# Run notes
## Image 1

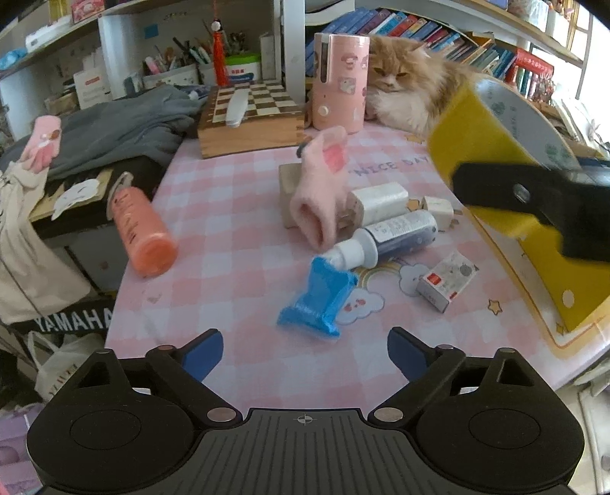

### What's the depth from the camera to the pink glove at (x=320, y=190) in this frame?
21.9 cm

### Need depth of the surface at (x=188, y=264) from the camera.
23.4 cm

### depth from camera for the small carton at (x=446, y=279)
20.7 cm

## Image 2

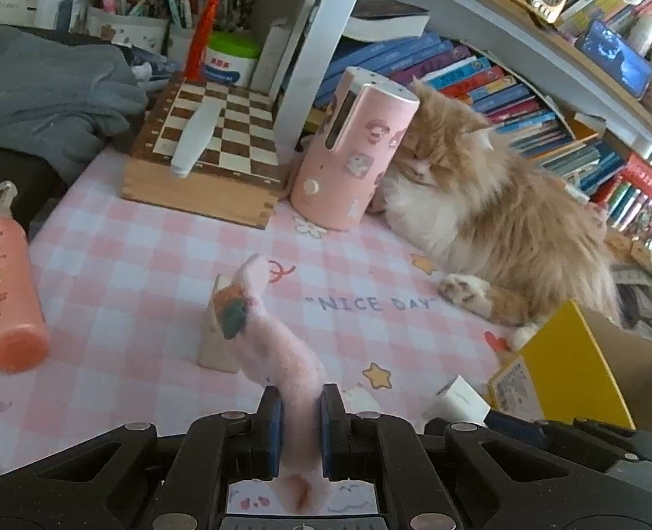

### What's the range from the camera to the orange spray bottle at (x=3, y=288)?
21.0 cm

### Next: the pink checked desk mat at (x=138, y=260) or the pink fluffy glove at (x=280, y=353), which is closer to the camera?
the pink fluffy glove

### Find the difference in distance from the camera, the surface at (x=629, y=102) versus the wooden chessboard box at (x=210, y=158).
17.7 cm

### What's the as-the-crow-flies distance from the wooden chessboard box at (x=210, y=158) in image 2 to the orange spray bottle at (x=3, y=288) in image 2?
23.5 cm

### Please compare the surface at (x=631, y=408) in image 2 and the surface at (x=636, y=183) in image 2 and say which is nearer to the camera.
the surface at (x=631, y=408) in image 2

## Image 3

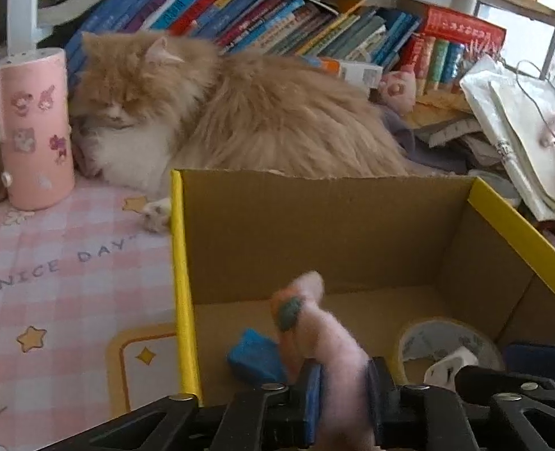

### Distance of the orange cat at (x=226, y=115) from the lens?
42.7 cm

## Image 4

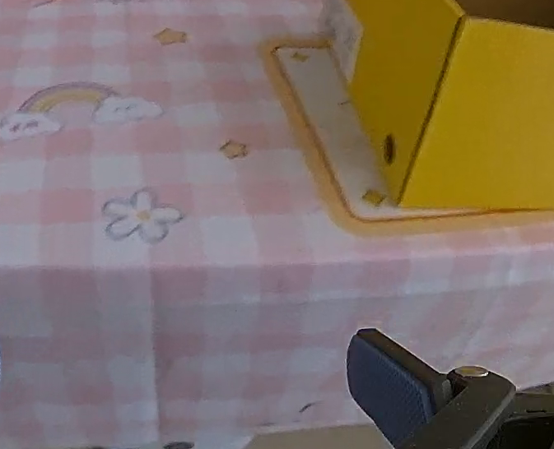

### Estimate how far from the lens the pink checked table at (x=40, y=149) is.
32.9 cm

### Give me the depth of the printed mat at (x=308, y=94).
41.0 cm

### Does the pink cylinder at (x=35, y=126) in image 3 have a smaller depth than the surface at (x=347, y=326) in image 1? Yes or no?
no

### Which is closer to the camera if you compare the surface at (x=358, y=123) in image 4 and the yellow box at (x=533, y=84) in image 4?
the yellow box at (x=533, y=84) in image 4

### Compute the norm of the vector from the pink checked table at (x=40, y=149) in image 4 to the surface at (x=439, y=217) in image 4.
22.9 cm

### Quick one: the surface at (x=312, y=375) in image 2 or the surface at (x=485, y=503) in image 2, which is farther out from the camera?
the surface at (x=312, y=375) in image 2

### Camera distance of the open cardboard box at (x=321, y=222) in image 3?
30.3 cm

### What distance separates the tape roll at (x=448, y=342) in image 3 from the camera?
26.2 cm

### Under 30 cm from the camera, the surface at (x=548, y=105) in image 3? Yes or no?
no

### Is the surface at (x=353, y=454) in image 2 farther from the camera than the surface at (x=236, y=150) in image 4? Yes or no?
no

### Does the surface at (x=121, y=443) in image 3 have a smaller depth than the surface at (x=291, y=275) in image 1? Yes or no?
yes

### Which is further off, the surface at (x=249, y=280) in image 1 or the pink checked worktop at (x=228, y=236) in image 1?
the pink checked worktop at (x=228, y=236) in image 1

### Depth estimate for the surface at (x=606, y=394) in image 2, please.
25.4 cm

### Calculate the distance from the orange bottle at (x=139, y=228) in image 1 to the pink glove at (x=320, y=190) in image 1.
15.2 cm

